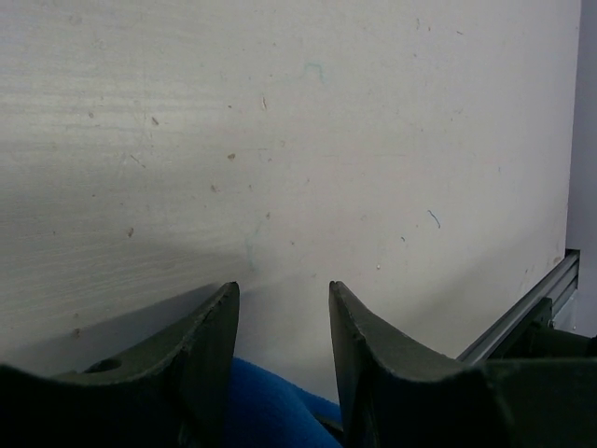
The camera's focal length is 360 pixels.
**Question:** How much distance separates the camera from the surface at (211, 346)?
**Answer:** ~9.9 centimeters.

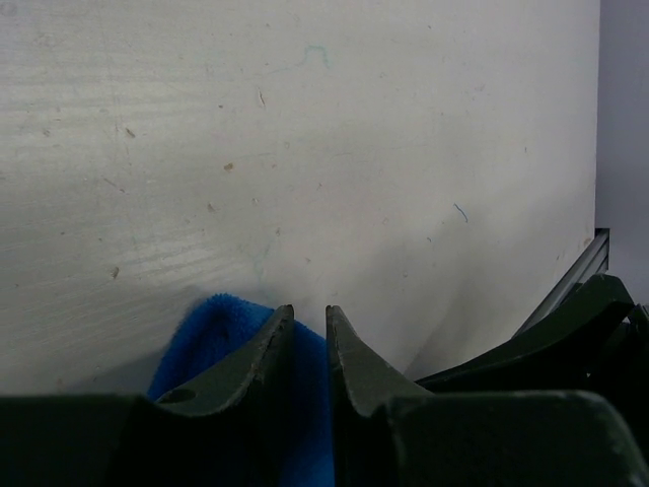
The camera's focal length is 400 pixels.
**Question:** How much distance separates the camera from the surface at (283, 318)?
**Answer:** ~12.9 centimeters.

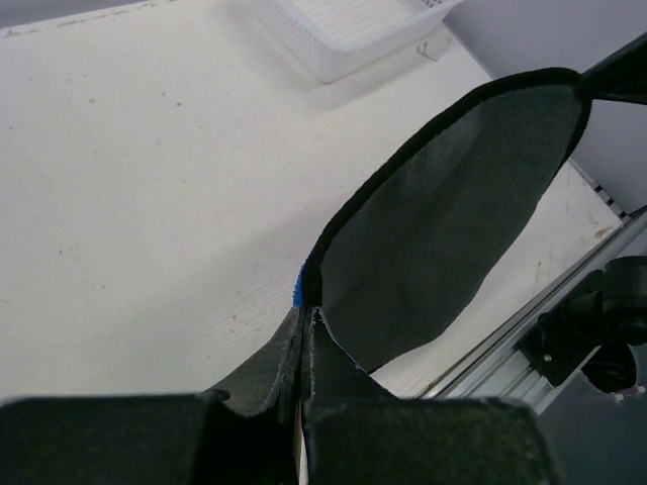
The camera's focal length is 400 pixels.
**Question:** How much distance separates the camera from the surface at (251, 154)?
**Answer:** ~53.7 centimeters.

